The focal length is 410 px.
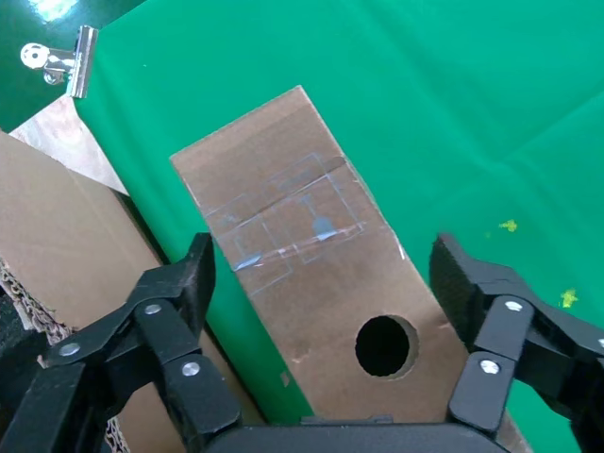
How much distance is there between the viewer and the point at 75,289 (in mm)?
196

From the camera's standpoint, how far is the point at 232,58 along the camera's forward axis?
0.38 meters

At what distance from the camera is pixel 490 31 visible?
0.39 meters

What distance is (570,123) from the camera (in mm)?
389

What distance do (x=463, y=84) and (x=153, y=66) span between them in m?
0.29

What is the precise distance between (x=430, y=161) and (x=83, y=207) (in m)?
0.29

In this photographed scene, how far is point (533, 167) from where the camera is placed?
1.263 feet

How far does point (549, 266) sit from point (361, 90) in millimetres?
238

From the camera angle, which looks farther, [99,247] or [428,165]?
[428,165]

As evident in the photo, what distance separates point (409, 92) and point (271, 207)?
0.29 m

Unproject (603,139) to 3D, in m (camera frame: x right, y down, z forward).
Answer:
(0.284, -0.082, 0.388)

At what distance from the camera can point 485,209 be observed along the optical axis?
1.250 feet

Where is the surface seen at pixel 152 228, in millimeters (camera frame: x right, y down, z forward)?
(-135, 2, 369)

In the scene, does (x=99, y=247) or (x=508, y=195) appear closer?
(x=99, y=247)

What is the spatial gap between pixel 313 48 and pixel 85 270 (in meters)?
0.29

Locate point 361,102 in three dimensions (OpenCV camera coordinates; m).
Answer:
(0.056, -0.116, 0.385)

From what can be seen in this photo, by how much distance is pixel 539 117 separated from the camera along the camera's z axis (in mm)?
388

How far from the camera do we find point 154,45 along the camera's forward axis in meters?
0.38

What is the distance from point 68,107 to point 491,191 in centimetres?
39.9

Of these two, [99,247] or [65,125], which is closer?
[99,247]

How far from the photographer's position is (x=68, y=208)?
25.3cm
